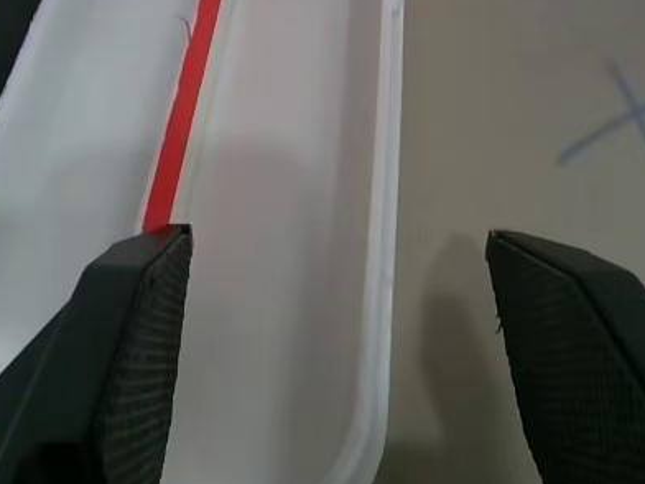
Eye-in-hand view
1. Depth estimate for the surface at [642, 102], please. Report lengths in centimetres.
The camera is 12.2 centimetres from the surface at [642, 102].
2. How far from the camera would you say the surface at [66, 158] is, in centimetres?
12.9 centimetres or so.
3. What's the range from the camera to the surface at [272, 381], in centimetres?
Estimated at 10.5 centimetres.
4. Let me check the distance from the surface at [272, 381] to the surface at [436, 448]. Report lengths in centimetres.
About 2.7 centimetres, straight-line.
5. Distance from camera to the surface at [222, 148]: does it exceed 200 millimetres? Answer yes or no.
no
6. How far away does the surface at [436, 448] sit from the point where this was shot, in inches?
It's roughly 3.8 inches from the lens.
